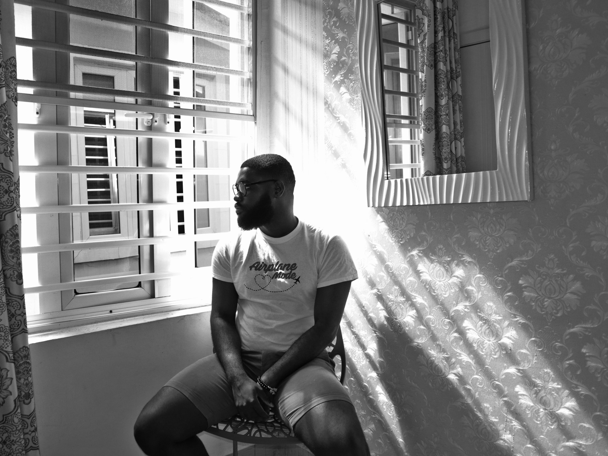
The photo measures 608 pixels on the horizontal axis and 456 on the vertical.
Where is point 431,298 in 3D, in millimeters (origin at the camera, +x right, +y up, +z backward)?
(476, -264, -1731)

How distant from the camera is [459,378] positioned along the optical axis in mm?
1648

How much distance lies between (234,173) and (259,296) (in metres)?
0.82

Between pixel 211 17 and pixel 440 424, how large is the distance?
7.13 feet

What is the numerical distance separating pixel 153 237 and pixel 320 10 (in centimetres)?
133

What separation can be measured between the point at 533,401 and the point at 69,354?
5.56 ft

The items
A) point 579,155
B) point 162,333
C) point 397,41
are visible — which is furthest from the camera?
point 162,333

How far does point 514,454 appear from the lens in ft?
4.95

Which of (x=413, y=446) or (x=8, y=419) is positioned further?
(x=413, y=446)

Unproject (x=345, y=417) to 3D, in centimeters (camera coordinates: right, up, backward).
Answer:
(13, -58, -142)

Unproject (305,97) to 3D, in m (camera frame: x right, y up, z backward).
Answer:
(0.00, 0.64, -2.28)

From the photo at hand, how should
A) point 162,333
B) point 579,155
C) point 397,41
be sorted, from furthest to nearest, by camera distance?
point 162,333 → point 397,41 → point 579,155

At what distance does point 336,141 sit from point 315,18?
61 cm

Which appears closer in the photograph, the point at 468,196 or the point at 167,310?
the point at 468,196

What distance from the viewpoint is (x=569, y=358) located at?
4.50ft

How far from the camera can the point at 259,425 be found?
159 centimetres

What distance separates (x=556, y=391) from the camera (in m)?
1.40

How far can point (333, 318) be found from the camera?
5.64ft

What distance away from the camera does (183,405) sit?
1.58m

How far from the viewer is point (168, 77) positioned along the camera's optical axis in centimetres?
218

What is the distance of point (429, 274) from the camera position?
1736 mm

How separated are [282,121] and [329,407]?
1.50m

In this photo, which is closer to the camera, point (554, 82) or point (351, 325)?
point (554, 82)
